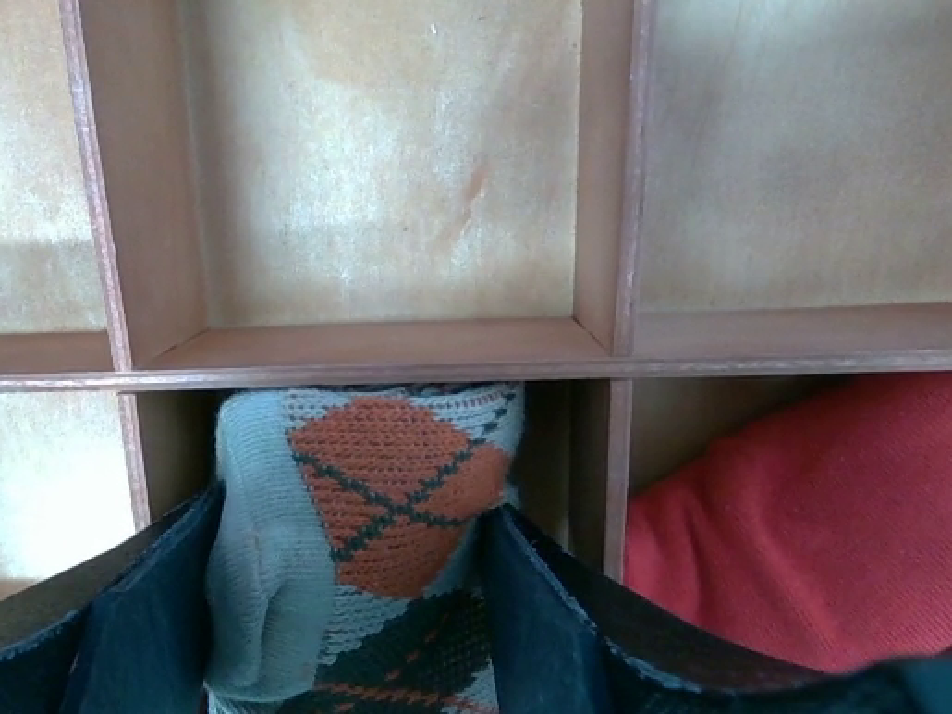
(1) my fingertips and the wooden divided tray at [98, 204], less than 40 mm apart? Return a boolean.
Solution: False
